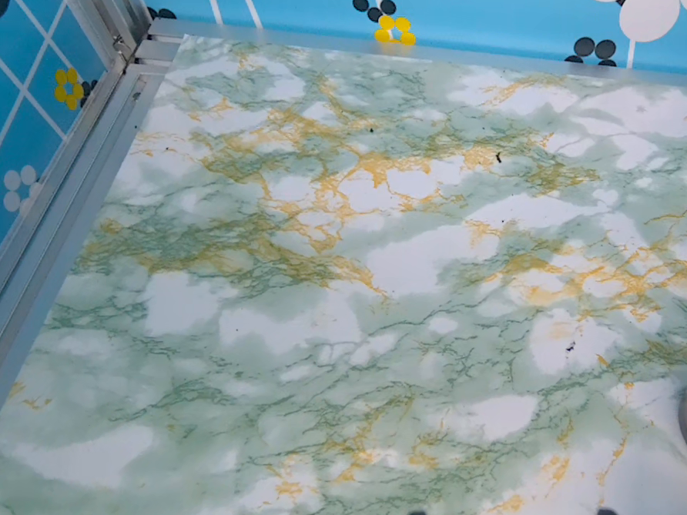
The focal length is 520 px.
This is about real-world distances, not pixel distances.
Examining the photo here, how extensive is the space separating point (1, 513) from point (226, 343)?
121 mm

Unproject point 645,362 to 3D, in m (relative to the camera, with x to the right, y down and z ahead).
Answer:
(0.195, 0.066, 0.300)

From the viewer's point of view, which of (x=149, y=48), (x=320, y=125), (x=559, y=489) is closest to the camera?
(x=559, y=489)

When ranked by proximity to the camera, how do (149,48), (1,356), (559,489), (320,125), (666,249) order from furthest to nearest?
(149,48) > (320,125) > (1,356) > (666,249) > (559,489)

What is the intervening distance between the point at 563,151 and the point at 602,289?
121mm

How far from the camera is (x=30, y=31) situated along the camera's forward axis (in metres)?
0.476

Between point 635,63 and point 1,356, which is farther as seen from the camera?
point 635,63

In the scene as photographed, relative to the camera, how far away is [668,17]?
1.352ft

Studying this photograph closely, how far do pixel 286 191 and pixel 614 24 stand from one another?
0.328 metres

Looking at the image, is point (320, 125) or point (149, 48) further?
point (149, 48)

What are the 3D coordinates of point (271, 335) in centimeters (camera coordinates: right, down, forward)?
(-3.8, 4.4, 35.3)

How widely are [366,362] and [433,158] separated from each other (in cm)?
16.1

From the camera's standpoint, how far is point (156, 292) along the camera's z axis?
0.380m

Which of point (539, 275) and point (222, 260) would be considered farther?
point (222, 260)

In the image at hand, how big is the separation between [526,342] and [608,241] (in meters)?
0.101

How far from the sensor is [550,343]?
0.319 m

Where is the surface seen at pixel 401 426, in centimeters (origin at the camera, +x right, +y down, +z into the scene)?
(3.7, 9.2, 31.1)

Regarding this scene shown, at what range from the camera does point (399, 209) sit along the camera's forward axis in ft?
1.269

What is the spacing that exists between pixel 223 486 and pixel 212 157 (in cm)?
22.1

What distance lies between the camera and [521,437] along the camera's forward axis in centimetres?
29.5

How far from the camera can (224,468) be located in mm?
319

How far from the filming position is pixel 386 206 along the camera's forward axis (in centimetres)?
38.9

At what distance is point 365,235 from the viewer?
38.0cm
